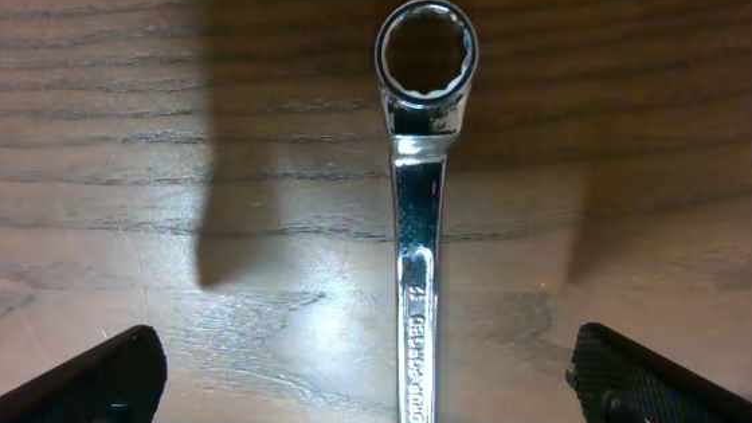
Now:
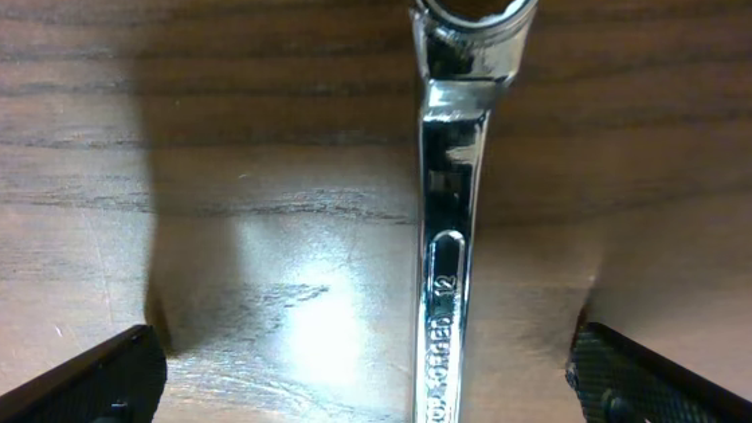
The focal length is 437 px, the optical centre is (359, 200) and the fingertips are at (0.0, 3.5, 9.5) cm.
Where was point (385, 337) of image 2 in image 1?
[374, 336]
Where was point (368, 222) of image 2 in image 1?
[356, 240]
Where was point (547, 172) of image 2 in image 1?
[498, 199]
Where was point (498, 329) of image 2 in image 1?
[468, 328]
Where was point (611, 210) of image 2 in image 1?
[552, 228]
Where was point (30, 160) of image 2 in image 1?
[87, 195]
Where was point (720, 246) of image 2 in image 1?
[646, 257]
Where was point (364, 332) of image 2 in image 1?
[356, 331]
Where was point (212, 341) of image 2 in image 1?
[230, 340]
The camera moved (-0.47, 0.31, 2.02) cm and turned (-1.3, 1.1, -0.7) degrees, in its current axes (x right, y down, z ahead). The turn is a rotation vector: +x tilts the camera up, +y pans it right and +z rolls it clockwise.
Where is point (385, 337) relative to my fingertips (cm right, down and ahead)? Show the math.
Match in image 1: (374, 336)
Lens distortion: small
Without the rotation = (374, 336) rotated by (1.3, -1.1, 0.7) degrees = (364, 325)
Parallax in x = 364 - 385 = -21 px
Pixels from centre = 364 - 359 = 5 px
Depth = (focal length * move right - pixels from centre * move ahead) / parallax = (437 * (-0.47) - 5 * 2.02) / (-21) = (-205.39 - 10.1) / (-21) = -215.49 / (-21) = 10.3 cm
Right of the camera = (x - centre x) * depth / focal length = (385 - 359) * 10.3 / 437 = 0.6 cm
Down from the camera = (y - centre y) * depth / focal length = (337 - 200) * 10.3 / 437 = 3.2 cm
Offset = (right, down, depth) - fingertips = (0.6, 3.2, 10.3) - (0.0, 3.5, 9.5) = (0.6, -0.3, 0.8) cm
Between the fingers? maybe
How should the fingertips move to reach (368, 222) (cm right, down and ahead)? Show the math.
Match in image 1: (356, 240)
Lens distortion: small
Without the rotation = (356, 240) rotated by (1.3, -1.1, 0.7) degrees = (347, 230)
Parallax in x = 347 - 368 = -21 px
Pixels from centre = 347 - 359 = -12 px
Depth = (focal length * move right - pixels from centre * move ahead) / parallax = (437 * (-0.47) - (-12) * 2.02) / (-21) = (-205.39 - (-24.24)) / (-21) = -181.15 / (-21) = 8.6 cm
Right of the camera = (x - centre x) * depth / focal length = (368 - 359) * 8.6 / 437 = 0.2 cm
Down from the camera = (y - centre y) * depth / focal length = (222 - 200) * 8.6 / 437 = 0.4 cm
Offset = (right, down, depth) - fingertips = (0.2, 0.4, 8.6) - (0.0, 3.5, 9.5) = (0.2, -3.1, -0.9) cm
Between the fingers? no
